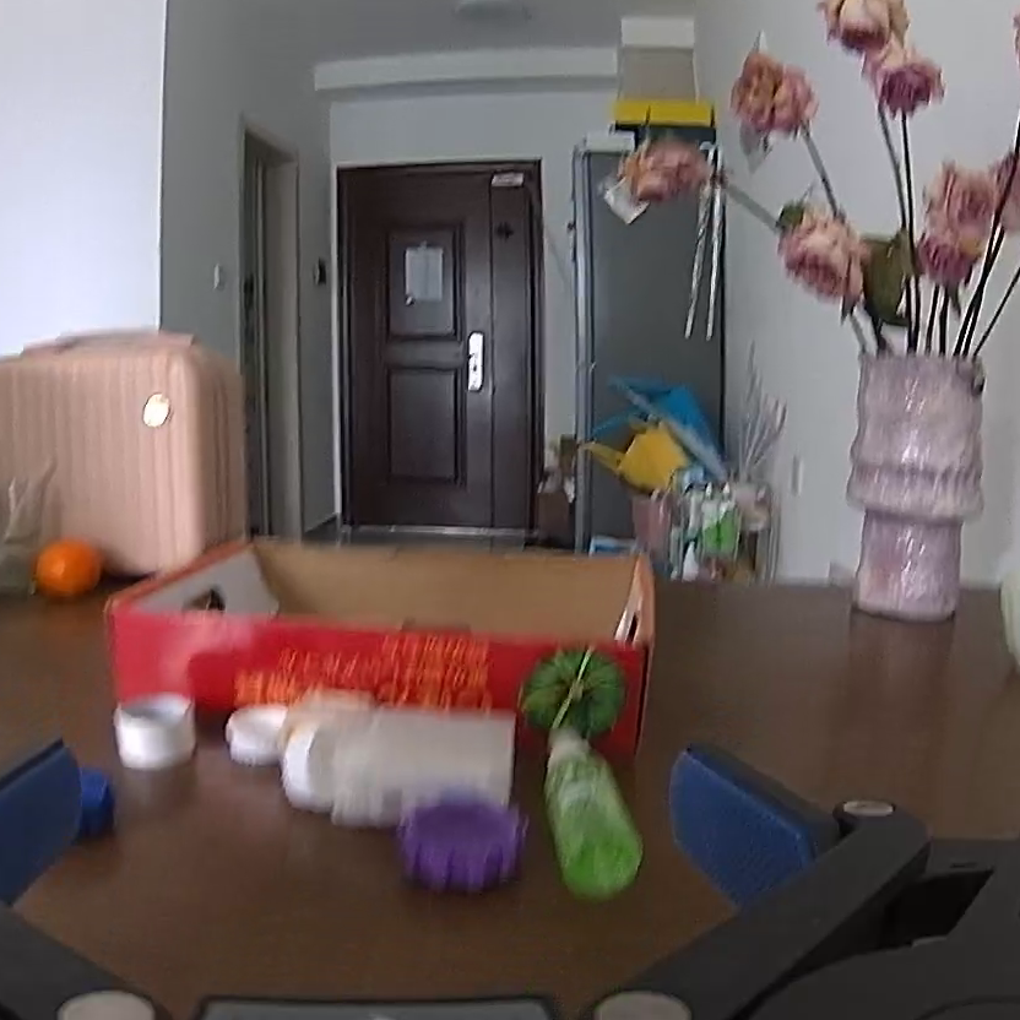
> Is the gripper opening of 8 cm wide enough to fit around the purple ribbed plastic cap at pixel column 461, row 841? Format: JSON
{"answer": true}
> Toward the purple ribbed plastic cap at pixel column 461, row 841: must the white tape roll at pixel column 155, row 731 shift left or right in the frame? Format: JSON
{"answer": "right"}
> Which direction, right or left, gets the green bottle over to the white tape roll? Format: JSON
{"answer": "left"}
